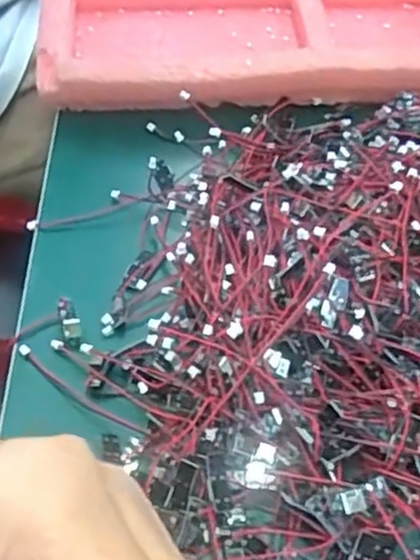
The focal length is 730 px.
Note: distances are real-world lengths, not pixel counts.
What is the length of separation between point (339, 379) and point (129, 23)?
0.278 metres

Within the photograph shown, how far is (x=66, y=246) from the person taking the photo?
0.377 m

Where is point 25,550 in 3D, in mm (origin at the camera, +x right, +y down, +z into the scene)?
(-32, 46, 124)

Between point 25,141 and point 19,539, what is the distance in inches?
24.01

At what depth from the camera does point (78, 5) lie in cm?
46.0

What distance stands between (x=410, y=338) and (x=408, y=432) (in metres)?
0.039

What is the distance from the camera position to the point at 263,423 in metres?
0.297

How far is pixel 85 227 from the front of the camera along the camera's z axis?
0.380 metres

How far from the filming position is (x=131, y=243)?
0.372m

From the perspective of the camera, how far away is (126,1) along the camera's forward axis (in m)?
0.459

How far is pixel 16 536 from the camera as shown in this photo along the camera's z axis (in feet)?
0.409

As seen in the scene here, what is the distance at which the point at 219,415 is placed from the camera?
0.299 meters

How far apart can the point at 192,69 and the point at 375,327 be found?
186mm

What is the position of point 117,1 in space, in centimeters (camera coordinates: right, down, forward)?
(-5.9, -17.6, 46.0)

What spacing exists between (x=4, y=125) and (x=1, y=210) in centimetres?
18.3

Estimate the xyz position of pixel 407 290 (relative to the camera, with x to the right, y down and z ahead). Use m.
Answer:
(0.085, 0.004, 0.319)

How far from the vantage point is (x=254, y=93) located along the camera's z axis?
1.379ft
